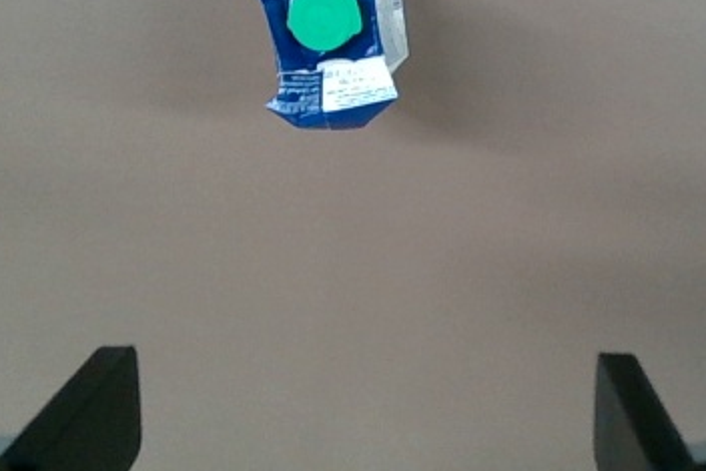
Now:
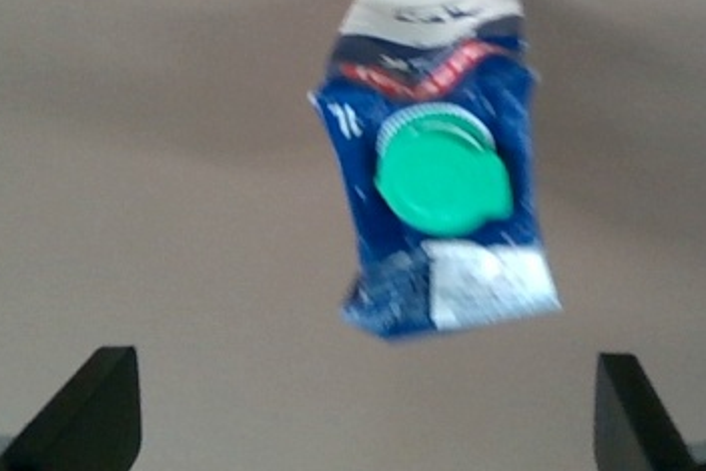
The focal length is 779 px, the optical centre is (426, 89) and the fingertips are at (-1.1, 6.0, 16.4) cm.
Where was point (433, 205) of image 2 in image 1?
[320, 33]
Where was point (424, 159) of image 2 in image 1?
[313, 4]
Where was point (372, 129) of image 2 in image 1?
out of view
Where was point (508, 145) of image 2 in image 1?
[362, 3]
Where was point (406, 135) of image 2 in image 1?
out of view
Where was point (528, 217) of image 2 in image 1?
[375, 41]
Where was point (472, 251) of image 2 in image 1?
[344, 64]
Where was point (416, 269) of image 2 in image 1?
[312, 79]
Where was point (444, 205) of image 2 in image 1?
[326, 32]
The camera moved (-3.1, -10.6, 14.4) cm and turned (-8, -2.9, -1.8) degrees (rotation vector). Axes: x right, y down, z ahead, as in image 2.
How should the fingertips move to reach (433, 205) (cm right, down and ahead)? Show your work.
Match in image 1: (320, 33)
Lens distortion: small
With the camera's turn undone = (320, 33) rotated by (8, 2.9, 1.8) degrees = (362, -80)
Parallax in y = -80 − 205 = -285 px
Pixels from centre = -80 − 89 = -169 px
Depth = (focal length × move down − pixels from centre × move ahead) / parallax = (779 × (-10.6) − (-169) × 14.4) / (-285) = (-8257.4 − (-2433.6)) / (-285) = -5823.8 / (-285) = 20.4 cm
Right of the camera = (x − centre x) × depth / focal length = (433 − 426) × 20.4 / 779 = 0.2 cm
Down from the camera = (y − centre y) × depth / focal length = (205 − 89) × 20.4 / 779 = 3.0 cm
From the fingertips = (right, down, depth) − fingertips = (0.2, 3.0, 20.4) − (-1.1, 6.0, 16.4) = (1.3, -3.0, 4.0) cm
Is that point where the fingertips would close? no
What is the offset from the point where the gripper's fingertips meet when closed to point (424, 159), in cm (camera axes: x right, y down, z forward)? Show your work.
Match in image 1: (313, 4)
Lens distortion: small
With the camera's turn undone = (313, 4) rotated by (8, 2.9, 1.8) degrees = (355, -111)
Parallax in y = -111 − 159 = -270 px
Pixels from centre = -111 − 89 = -200 px
Depth = (focal length × move down − pixels from centre × move ahead) / parallax = (779 × (-10.6) − (-200) × 14.4) / (-270) = (-8257.4 − (-2880)) / (-270) = -5377.4 / (-270) = 19.9 cm
Right of the camera = (x − centre x) × depth / focal length = (424 − 426) × 19.9 / 779 = -0.1 cm
Down from the camera = (y − centre y) × depth / focal length = (159 − 89) × 19.9 / 779 = 1.8 cm
From the fingertips = (right, down, depth) − fingertips = (-0.1, 1.8, 19.9) − (-1.1, 6.0, 16.4) = (1.0, -4.2, 3.5) cm
Is that point where the fingertips would close? no
